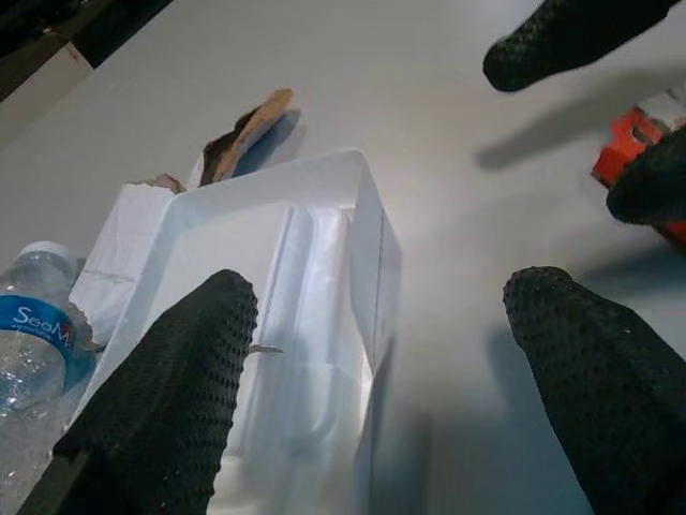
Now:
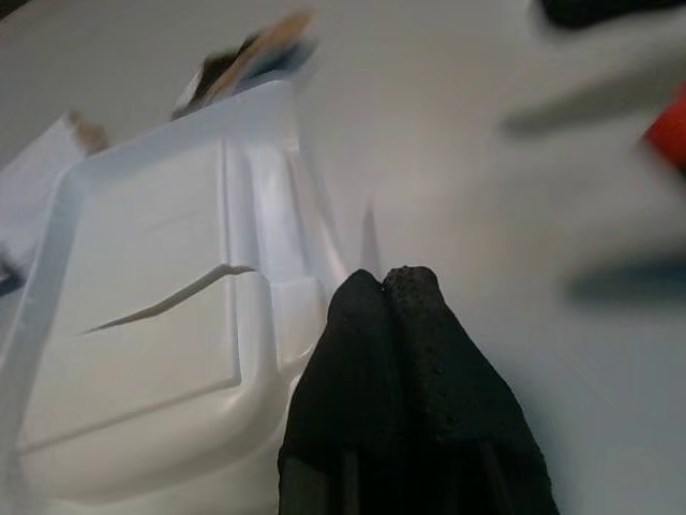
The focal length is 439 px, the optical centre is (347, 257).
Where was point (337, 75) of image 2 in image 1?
[322, 139]
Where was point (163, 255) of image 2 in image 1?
hidden
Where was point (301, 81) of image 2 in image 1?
[292, 148]
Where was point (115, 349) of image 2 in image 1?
hidden
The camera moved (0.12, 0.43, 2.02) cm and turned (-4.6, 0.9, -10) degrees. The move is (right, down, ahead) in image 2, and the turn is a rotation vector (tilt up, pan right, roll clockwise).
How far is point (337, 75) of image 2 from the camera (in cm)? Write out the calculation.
Same point in image 1: (322, 139)
Lens distortion: small
Corrected for the turn = (322, 139) rotated by (4.6, -0.9, 10) degrees = (339, 97)
Disparity in y = 97 - 75 = 22 px
Pixels from centre = 97 - 257 = -160 px
Depth = (focal length × move down - pixels from centre × move ahead) / disparity = (439 × 0.43 - (-160) × 2.02) / 22 = (188.77 - (-323.2)) / 22 = 511.97 / 22 = 23.3 cm
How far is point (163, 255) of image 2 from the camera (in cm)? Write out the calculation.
Same point in image 1: hidden, so can't triangulate
Depth by eye ≈ 13.0 cm
